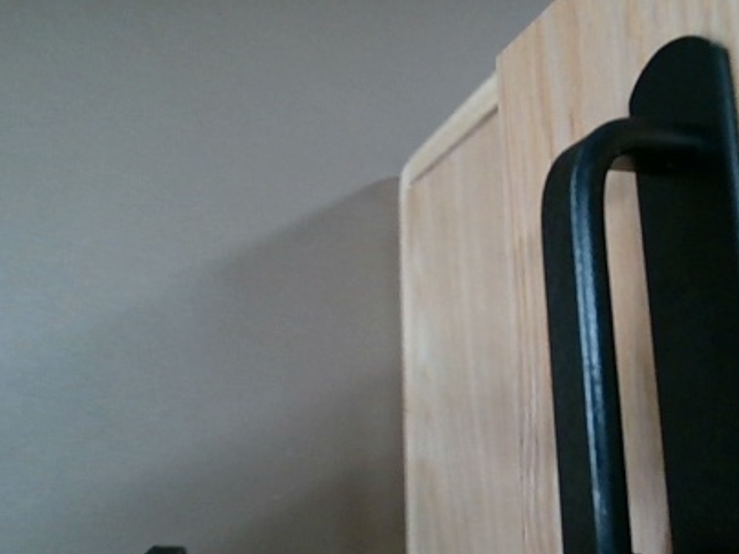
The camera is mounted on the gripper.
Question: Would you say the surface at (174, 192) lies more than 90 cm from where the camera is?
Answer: No.

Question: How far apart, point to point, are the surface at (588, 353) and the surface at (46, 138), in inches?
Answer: Around 12.6 in.

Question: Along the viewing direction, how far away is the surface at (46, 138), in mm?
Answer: Around 365 mm.

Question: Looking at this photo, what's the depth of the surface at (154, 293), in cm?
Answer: Around 36.6 cm.

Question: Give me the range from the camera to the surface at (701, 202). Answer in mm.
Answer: Around 146 mm.

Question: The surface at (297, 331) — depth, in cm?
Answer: Around 38.3 cm.

